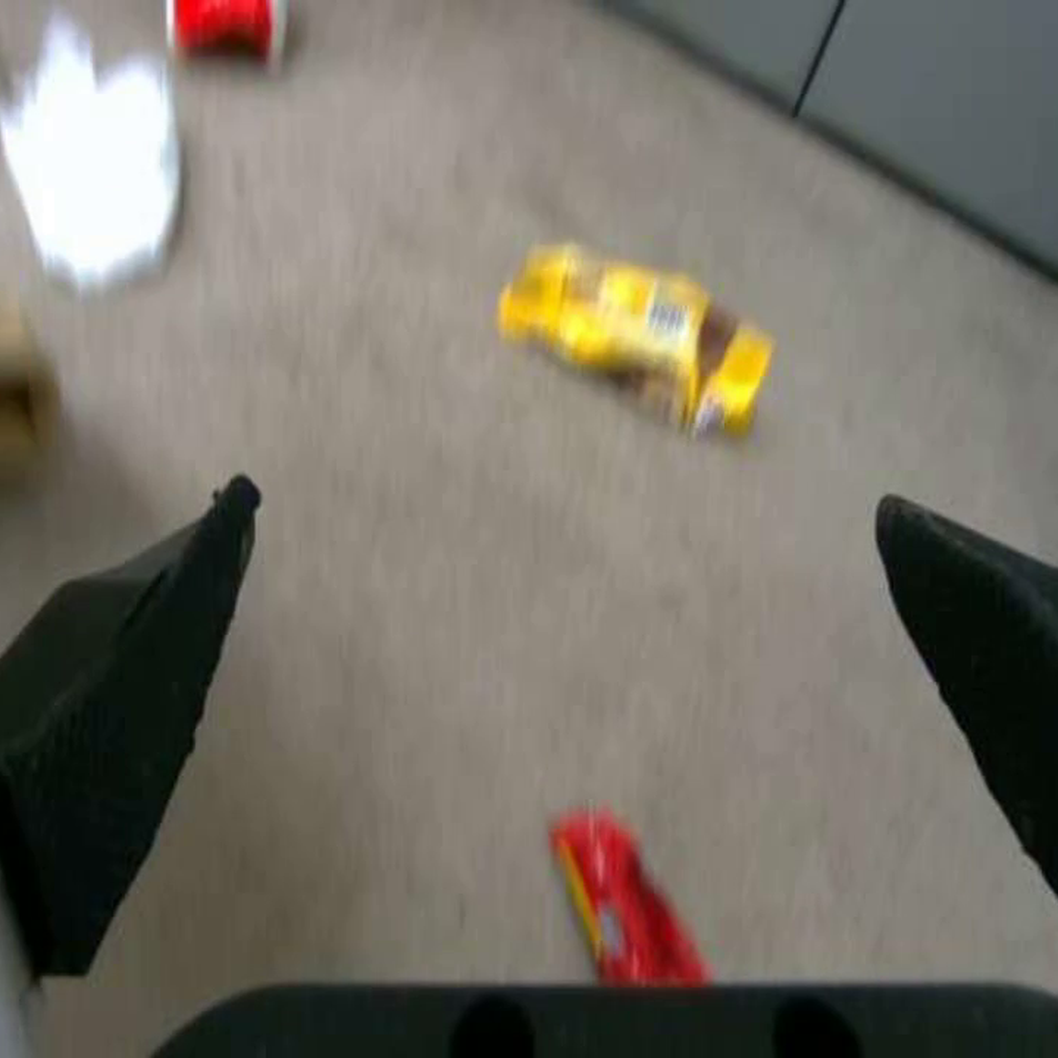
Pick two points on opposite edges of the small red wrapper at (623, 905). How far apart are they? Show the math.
Actual span ~ 3.2 cm
Opposite edges: (584, 926), (658, 887)
Span in pixels = sqrt((658 - 584)**2 + (926 - 887)**2) = 84 px
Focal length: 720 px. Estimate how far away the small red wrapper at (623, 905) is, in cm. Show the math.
Distance = focal length * actual span / span in pixels = 720 * 3.2 / 84 = 27.4 cm
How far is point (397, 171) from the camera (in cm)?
52.1
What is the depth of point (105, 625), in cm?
8.9
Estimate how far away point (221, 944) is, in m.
0.232
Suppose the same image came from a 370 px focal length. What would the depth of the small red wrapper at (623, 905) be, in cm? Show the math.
Distance = focal length * actual span / span in pixels = 370 * 3.2 / 84 = 14.1 cm
